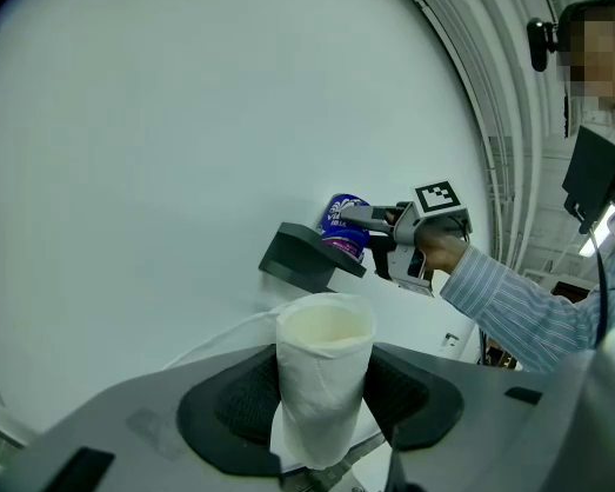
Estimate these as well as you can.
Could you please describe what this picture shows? A gripper holds a white, cup-shaped roll in the foreground, while a person in a striped shirt uses another gripper device to hold a blue and purple can by a dark holder near a plain white surface.
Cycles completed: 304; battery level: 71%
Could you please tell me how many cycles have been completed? 304 cycles
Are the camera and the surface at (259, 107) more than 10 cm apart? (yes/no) yes
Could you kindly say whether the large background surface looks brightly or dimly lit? Fairly brightly lit.
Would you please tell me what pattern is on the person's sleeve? The sleeve has a striped pattern.
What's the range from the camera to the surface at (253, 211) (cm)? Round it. 30 cm
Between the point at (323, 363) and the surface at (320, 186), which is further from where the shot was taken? the surface at (320, 186)
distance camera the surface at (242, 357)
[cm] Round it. 6 cm
